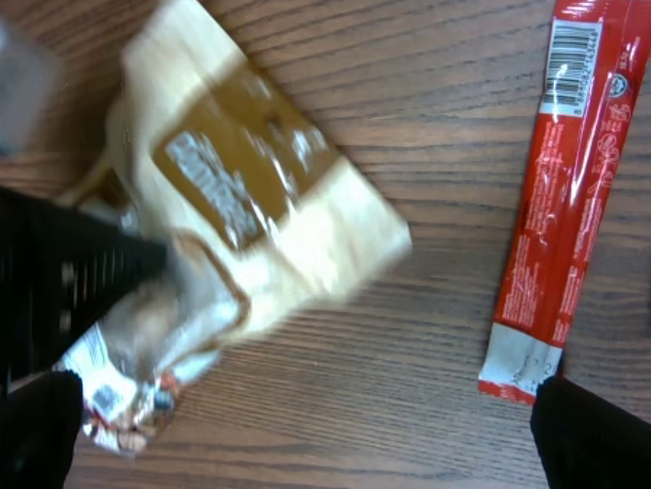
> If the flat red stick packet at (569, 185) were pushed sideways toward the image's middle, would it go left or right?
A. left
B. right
A
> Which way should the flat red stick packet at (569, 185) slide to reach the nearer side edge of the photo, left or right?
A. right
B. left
A
